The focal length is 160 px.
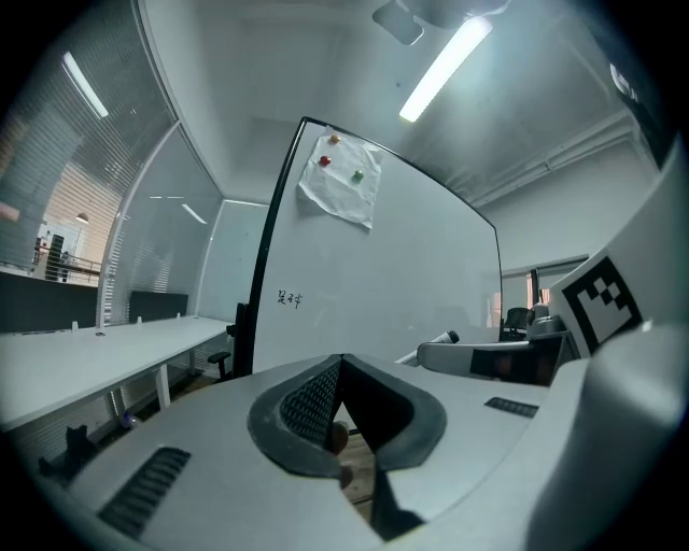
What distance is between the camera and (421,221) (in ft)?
1.604

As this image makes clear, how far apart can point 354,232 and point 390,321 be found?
24.2 centimetres

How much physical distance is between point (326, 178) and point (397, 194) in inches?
9.08

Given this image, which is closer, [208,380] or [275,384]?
[275,384]

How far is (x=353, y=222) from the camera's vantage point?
1.287ft

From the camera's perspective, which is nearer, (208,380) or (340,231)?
(340,231)

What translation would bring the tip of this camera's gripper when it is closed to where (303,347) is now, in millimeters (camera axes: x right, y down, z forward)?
(-89, 95, 210)

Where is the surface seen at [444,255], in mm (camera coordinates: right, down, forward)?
(360, -73, 515)

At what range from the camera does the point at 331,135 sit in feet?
1.316

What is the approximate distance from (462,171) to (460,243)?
237.5 cm

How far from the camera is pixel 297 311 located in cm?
32.4

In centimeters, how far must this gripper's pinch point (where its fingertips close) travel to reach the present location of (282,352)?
25.4

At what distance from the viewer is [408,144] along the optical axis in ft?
6.217

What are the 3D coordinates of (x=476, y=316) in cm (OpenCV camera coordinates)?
(57.5, 17.4, 56.9)

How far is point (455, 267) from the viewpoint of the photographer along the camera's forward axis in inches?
21.17

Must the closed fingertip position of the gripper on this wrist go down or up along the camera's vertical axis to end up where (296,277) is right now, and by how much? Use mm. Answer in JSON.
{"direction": "up", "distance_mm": 52}

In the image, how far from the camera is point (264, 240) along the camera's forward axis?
1.028 ft

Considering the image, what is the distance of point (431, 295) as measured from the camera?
0.467 m

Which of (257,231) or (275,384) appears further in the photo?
(257,231)

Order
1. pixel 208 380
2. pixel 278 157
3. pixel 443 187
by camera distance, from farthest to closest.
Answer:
pixel 278 157 → pixel 208 380 → pixel 443 187

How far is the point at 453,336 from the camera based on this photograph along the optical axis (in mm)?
136

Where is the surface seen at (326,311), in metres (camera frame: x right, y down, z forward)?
(-0.033, 0.077, 0.346)

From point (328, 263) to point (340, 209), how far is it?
0.141m

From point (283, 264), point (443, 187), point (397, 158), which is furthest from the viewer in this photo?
point (443, 187)

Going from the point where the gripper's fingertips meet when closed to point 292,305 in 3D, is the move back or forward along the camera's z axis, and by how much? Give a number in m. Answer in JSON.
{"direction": "forward", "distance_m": 0.212}

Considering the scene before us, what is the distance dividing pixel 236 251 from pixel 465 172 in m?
3.430

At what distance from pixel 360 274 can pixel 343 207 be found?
0.175 meters
